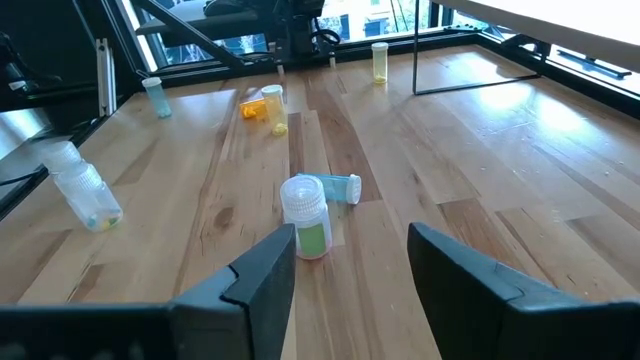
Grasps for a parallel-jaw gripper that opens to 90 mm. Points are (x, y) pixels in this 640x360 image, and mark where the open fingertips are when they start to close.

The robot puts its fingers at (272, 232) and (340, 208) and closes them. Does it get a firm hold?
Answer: Yes

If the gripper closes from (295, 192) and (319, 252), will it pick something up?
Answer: Yes

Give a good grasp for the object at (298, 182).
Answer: [[272, 226], [341, 212]]

